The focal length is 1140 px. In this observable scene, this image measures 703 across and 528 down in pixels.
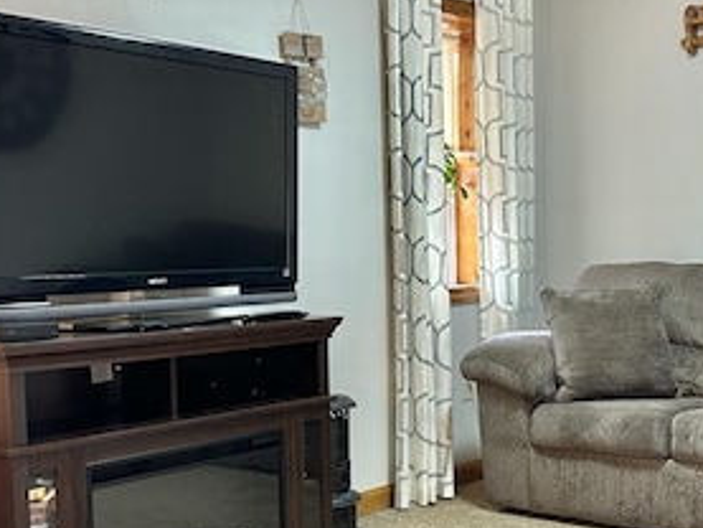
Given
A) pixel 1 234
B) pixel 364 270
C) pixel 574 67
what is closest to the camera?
pixel 1 234

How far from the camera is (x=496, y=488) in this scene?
14.4 ft

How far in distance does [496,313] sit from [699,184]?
1.05m

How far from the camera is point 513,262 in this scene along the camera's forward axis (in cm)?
503

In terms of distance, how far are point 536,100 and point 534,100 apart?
78 mm

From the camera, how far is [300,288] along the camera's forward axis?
13.7 feet

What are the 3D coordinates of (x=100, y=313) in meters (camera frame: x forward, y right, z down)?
(3.26, -0.70, 0.14)

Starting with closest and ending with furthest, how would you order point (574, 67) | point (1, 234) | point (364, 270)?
1. point (1, 234)
2. point (364, 270)
3. point (574, 67)

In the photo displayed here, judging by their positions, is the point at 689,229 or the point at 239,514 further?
the point at 689,229

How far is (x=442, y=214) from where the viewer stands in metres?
4.63

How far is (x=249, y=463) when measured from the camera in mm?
3399

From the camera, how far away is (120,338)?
297 centimetres

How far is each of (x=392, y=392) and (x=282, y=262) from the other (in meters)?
1.02

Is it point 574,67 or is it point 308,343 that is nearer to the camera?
point 308,343

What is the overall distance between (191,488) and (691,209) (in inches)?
106

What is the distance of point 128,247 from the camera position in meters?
3.25

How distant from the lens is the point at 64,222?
3.09 meters

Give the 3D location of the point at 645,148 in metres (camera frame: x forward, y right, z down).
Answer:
(5.05, 1.32, -0.52)

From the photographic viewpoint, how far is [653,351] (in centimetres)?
431

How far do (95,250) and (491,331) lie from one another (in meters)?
2.23

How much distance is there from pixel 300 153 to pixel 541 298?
130 centimetres

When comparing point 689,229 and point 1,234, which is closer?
point 1,234

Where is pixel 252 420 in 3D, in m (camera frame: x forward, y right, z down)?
(3.36, -0.29, 0.46)
